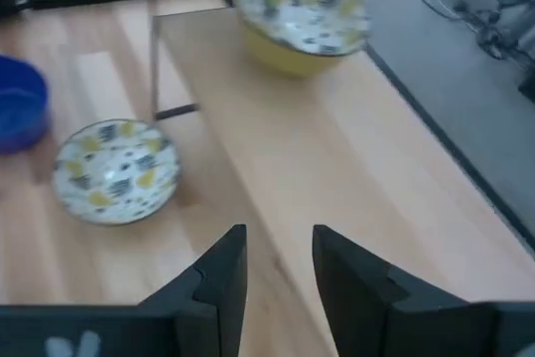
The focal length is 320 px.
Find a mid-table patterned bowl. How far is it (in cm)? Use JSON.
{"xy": [304, 33], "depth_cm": 28.7}
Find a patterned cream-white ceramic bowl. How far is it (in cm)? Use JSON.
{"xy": [116, 171], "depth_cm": 36.4}
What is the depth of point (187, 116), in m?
0.44
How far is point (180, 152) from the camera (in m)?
0.41
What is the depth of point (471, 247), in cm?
25.2
